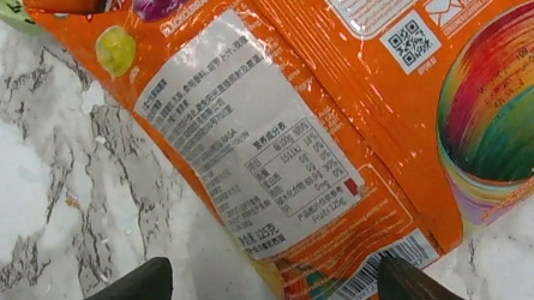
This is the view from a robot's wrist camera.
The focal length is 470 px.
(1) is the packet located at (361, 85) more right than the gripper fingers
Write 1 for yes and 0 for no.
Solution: 1
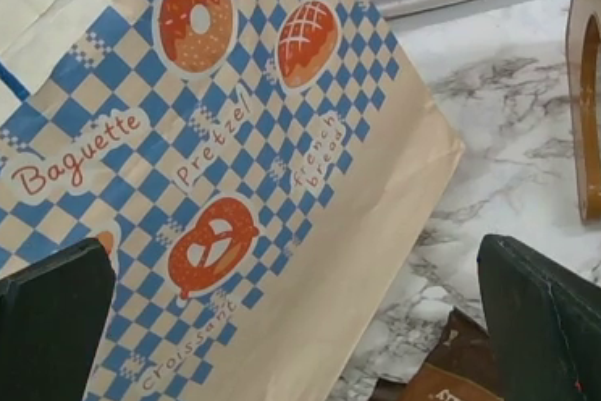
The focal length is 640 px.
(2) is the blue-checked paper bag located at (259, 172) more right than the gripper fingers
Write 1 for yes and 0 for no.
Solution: 0
